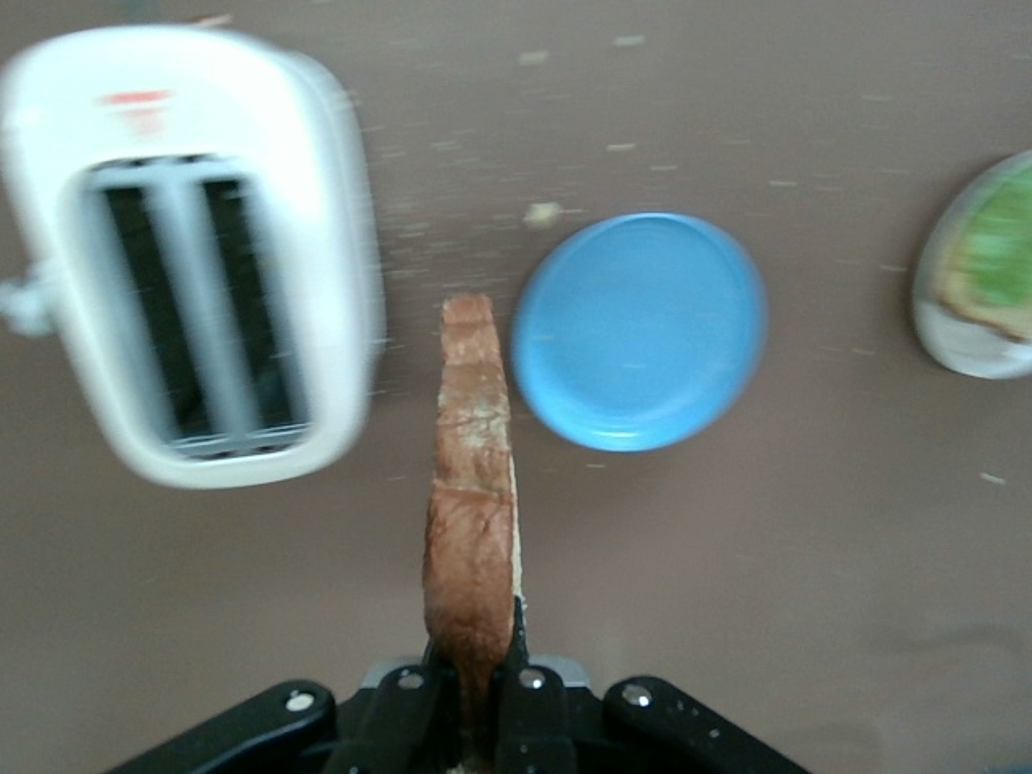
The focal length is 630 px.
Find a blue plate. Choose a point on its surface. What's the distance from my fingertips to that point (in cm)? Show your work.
Where the fingertips would meet: at (482, 630), depth ~ 16.4 cm
Blue plate: at (639, 326), depth ~ 51.0 cm
Ahead = object depth - fingertip depth = 51.0 - 16.4 = 34.6 cm
Right of the fingertips ~ 10.7 cm
Down from the fingertips ~ -11.7 cm
Distance = sqrt(ahead**2 + right**2 + down**2) = sqrt(34.6**2 + 10.7**2 + (-11.7)**2) = 38.1 cm
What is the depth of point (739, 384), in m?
0.555
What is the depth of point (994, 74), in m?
0.482
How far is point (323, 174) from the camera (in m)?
0.297
